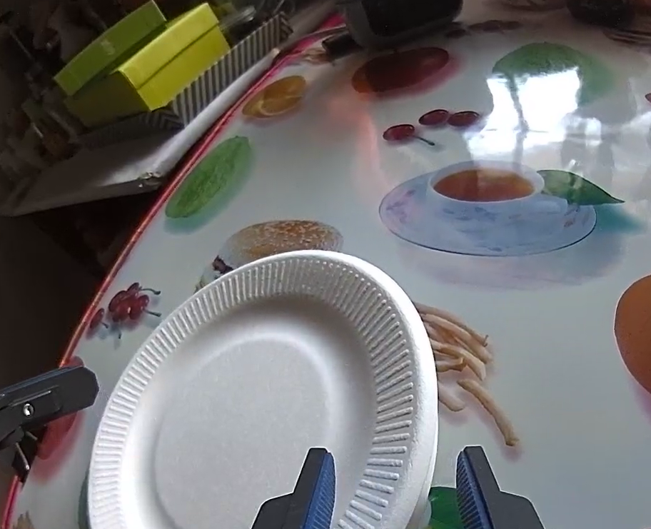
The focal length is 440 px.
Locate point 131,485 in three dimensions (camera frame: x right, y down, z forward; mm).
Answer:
(-93, 95, 170)

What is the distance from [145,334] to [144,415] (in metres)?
0.076

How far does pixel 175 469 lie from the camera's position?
0.169 metres

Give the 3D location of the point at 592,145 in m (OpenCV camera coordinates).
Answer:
(0.141, -0.072, 0.204)

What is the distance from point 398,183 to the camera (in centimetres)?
24.2

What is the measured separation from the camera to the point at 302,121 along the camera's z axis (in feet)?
1.116

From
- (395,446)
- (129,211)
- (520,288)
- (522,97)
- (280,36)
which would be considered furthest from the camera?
(129,211)

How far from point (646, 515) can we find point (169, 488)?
0.610 feet

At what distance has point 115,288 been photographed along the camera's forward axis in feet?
1.023

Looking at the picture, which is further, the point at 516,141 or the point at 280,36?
the point at 280,36

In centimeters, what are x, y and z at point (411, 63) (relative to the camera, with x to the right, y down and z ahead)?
(6.5, -17.1, 33.8)

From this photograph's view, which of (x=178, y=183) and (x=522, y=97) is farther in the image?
(x=178, y=183)

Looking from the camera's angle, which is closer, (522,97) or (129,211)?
(522,97)

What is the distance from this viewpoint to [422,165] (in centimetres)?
24.4

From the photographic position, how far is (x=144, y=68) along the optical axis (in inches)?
17.87

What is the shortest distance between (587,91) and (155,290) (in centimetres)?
31.3

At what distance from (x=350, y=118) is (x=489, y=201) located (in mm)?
144

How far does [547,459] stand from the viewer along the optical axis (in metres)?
0.123

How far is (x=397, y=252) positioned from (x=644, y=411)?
13.1 centimetres

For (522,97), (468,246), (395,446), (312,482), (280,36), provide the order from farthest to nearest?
1. (280,36)
2. (522,97)
3. (468,246)
4. (395,446)
5. (312,482)

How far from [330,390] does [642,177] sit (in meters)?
0.183

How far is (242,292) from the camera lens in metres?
0.204

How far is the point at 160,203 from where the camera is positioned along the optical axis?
36.5cm
